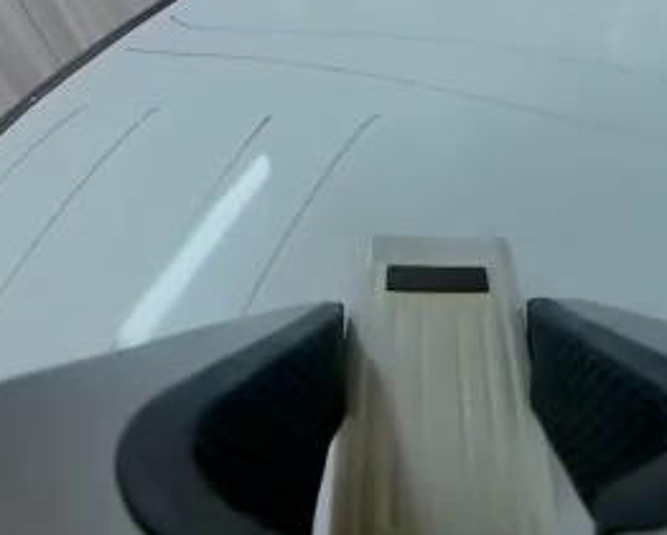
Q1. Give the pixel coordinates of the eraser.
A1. (431, 444)

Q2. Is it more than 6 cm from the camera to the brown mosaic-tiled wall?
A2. I can't answer that: there isn't a brown mosaic-tiled wall in the photo.

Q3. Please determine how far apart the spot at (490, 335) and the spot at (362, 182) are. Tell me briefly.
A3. Just about 11.7 cm.

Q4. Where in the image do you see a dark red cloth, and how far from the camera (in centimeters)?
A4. The camera can't see the dark red cloth from here.

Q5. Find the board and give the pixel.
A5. (383, 128)

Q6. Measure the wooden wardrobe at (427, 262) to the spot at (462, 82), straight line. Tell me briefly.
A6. I can't spot any wooden wardrobe.

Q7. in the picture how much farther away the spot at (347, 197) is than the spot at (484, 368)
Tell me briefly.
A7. By about 9.2 cm.

